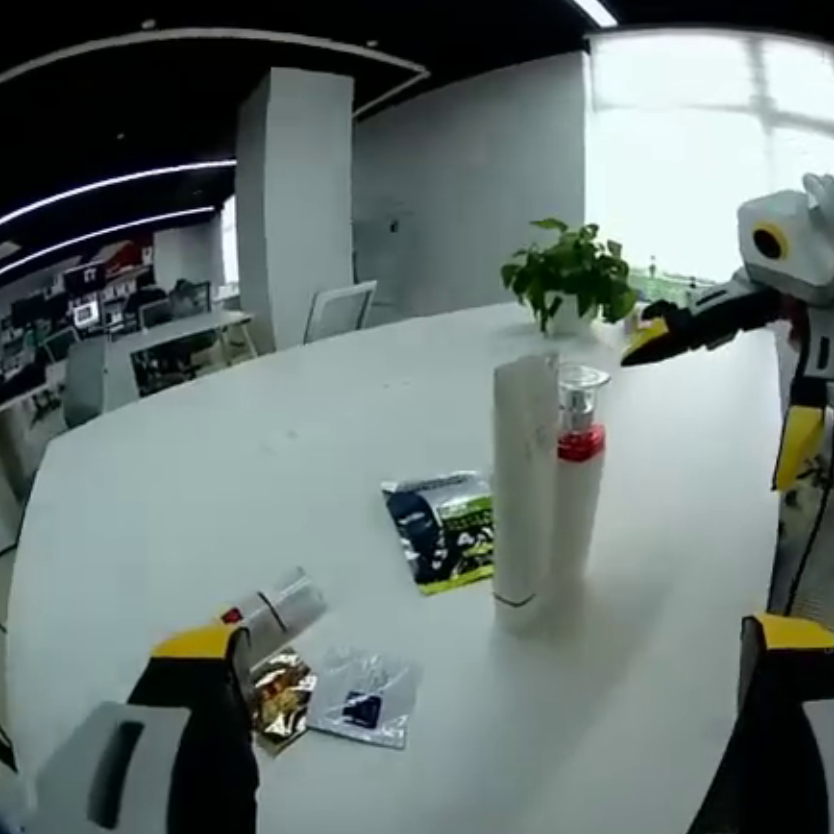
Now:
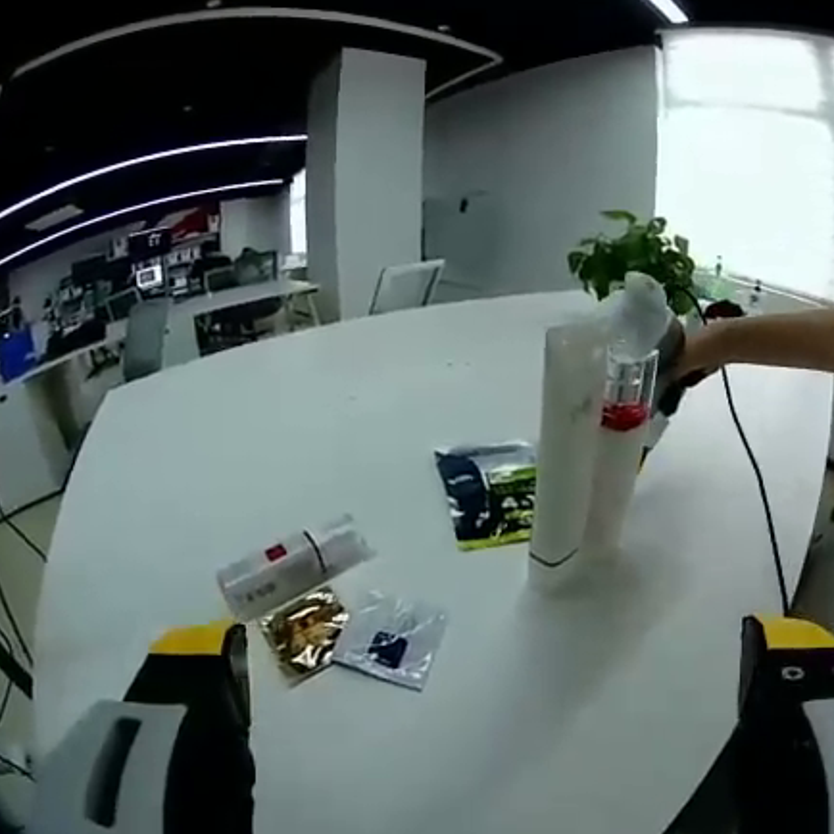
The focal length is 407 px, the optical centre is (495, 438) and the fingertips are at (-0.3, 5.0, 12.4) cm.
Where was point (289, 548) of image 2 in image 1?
[244, 612]
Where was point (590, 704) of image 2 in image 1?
[578, 749]
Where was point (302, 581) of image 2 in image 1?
[263, 644]
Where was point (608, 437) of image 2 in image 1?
[565, 469]
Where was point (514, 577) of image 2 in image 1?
[480, 620]
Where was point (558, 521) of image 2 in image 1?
[520, 560]
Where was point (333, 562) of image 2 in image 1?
[292, 621]
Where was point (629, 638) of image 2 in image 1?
[608, 671]
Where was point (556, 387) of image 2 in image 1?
[509, 423]
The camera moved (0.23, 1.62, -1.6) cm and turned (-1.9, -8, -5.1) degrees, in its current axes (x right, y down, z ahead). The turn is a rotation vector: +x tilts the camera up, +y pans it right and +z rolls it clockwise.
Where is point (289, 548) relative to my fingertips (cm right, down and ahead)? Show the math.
Match in image 1: (244, 612)
Lens distortion: too large to triangulate
Depth by eye ≈ 26.5 cm
Right of the camera ≈ -15.2 cm
Down from the camera ≈ 8.2 cm
Offset = (right, down, depth) - fingertips = (-15.2, 8.2, 26.5) - (-0.3, 5.0, 12.4) = (-14.9, 3.2, 14.1) cm
Is that point where the fingertips would close? no
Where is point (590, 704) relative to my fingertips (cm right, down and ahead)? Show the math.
Match in image 1: (578, 749)
Lens distortion: too large to triangulate
Depth by eye ≈ 19.6 cm
Right of the camera ≈ 5.6 cm
Down from the camera ≈ 15.6 cm
Offset = (right, down, depth) - fingertips = (5.6, 15.6, 19.6) - (-0.3, 5.0, 12.4) = (5.9, 10.6, 7.2) cm
Is that point where the fingertips would close? no
